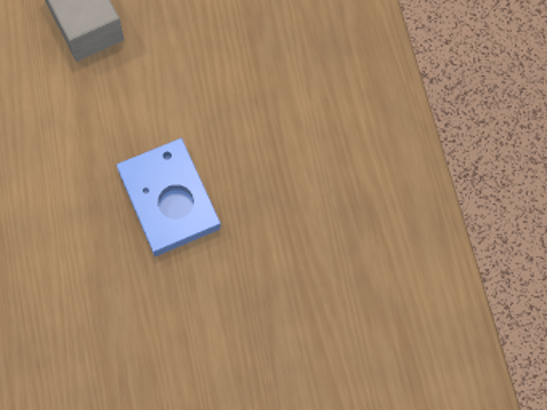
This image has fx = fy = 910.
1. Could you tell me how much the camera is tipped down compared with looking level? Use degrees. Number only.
72
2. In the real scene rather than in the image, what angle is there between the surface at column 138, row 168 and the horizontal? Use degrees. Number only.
0
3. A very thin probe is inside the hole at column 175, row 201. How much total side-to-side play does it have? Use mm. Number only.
30
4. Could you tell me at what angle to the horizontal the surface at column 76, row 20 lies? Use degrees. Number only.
0
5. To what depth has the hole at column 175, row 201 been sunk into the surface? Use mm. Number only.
13
